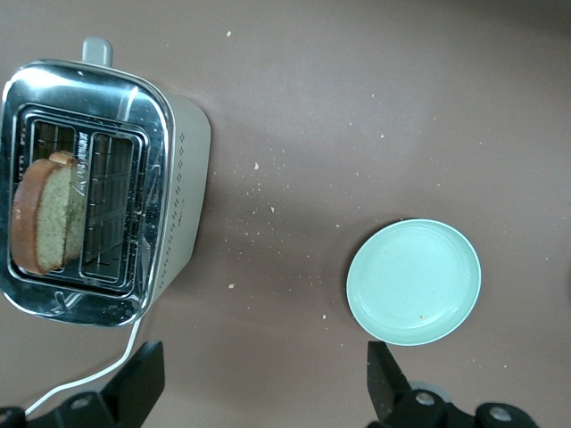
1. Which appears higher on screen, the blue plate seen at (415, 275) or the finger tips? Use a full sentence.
The blue plate seen at (415, 275) is higher in the photo.
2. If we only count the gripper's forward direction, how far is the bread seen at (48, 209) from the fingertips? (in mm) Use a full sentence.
Along where the gripper points, the separation between its tips and the bread seen at (48, 209) is 124 millimeters.
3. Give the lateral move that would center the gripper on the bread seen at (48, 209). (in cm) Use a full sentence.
In the left-right direction, the bread seen at (48, 209) is displaced from the claw by 19 centimeters to the left.
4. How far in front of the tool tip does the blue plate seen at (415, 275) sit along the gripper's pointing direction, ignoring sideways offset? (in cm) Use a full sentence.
Looking down the gripper's axis, the fingertips are behind the blue plate seen at (415, 275) by 35 centimeters.
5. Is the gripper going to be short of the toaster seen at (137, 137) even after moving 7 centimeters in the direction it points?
Yes.
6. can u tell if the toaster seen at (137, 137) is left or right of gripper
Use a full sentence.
Compared with the jaws, the toaster seen at (137, 137) is off to the left.
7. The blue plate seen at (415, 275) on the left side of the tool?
No.
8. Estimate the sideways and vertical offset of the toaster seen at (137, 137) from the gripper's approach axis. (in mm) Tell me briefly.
Move 123 millimeters to the left and 120 millimeters up.
